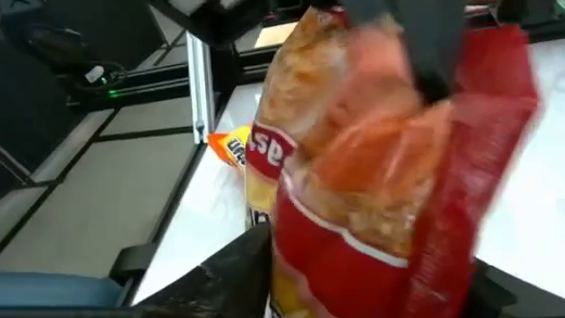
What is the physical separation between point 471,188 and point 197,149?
0.36 meters

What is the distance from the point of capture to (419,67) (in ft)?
0.20

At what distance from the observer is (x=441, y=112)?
0.202ft

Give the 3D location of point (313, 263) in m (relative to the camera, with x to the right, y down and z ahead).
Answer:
(0.007, 0.023, 0.078)

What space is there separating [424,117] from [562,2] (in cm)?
43.6

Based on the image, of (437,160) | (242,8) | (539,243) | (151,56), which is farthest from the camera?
(151,56)

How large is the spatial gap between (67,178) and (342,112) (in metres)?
2.34

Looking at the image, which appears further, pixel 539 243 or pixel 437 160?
pixel 539 243

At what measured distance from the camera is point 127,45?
274.2cm

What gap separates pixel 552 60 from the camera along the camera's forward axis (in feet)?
1.12

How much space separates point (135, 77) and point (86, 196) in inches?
61.74

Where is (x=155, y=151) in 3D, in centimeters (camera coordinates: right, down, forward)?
(-70.9, -4.0, 199.7)

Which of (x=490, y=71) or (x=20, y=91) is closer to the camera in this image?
(x=490, y=71)

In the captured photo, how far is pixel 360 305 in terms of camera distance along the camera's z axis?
0.07m

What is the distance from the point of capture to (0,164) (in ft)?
6.51

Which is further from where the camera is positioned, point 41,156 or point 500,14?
point 41,156

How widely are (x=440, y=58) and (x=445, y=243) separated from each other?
35 millimetres

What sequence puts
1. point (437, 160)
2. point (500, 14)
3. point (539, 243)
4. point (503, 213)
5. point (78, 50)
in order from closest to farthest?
point (437, 160), point (539, 243), point (503, 213), point (500, 14), point (78, 50)

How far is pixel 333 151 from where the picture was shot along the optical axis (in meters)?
0.07

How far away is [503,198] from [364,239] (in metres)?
0.23

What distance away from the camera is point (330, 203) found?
0.07m

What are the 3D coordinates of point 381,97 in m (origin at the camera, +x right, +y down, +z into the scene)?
(0.019, -0.012, 0.066)

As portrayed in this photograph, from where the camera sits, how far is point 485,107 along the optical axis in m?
0.06
